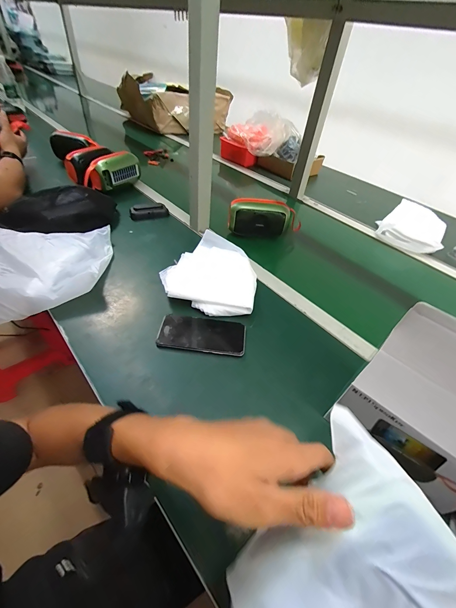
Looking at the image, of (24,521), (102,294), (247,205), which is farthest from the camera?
(24,521)

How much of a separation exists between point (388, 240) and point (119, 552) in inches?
38.87

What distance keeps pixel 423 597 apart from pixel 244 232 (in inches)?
27.16

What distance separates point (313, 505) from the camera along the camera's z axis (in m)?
0.176

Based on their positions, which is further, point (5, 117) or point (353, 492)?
point (5, 117)

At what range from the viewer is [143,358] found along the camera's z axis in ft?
1.486

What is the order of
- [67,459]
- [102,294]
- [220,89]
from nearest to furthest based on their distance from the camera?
1. [67,459]
2. [102,294]
3. [220,89]

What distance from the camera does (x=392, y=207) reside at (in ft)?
3.250

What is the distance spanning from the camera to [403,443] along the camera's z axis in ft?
1.065

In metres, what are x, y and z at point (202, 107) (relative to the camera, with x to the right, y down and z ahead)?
(-0.052, -0.404, 0.550)

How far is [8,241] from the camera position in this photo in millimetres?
595

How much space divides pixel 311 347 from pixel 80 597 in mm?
495

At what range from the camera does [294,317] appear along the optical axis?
52.7 centimetres

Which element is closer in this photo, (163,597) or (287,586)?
(287,586)

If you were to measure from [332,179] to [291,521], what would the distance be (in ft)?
4.161

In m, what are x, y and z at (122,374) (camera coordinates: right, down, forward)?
(-0.169, 0.113, 0.430)

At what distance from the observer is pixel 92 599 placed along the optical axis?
0.368 meters

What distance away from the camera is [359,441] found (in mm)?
224

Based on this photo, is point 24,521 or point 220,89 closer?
point 24,521

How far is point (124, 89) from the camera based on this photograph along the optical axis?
153.6 centimetres

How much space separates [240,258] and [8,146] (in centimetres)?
99.0

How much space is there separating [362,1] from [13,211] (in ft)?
3.348

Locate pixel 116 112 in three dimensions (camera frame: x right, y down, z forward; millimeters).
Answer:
(-731, -1257, 1757)
